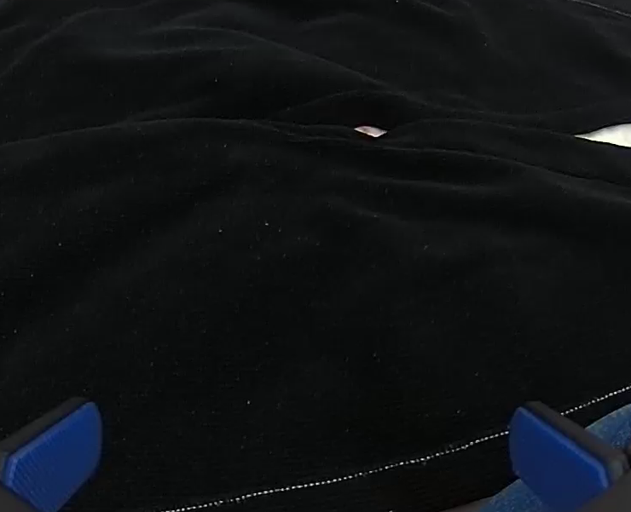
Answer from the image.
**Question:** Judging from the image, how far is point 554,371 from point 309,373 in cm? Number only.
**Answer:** 13.4

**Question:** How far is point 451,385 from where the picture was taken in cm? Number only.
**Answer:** 32.2

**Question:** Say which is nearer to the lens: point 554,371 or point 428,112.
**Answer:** point 554,371

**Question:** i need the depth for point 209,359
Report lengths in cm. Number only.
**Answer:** 31.8

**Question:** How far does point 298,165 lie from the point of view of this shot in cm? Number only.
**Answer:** 37.8

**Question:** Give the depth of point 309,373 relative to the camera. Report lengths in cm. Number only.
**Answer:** 32.0

